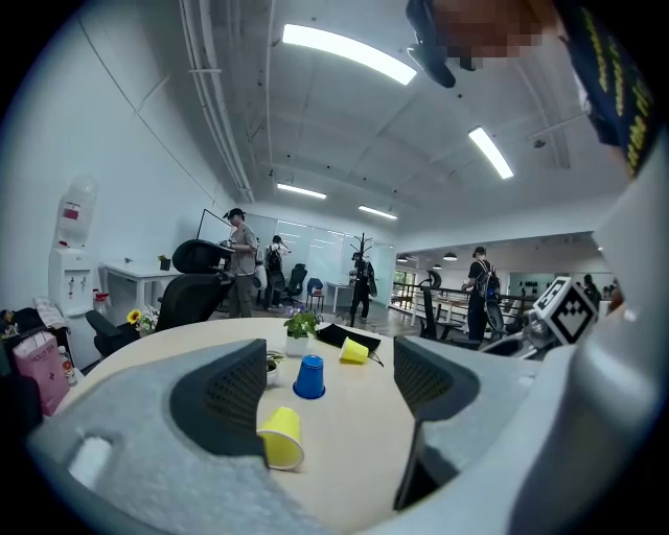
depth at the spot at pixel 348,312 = 3.93 m
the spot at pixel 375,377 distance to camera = 0.37 m
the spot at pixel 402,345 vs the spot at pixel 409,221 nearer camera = The spot at pixel 402,345
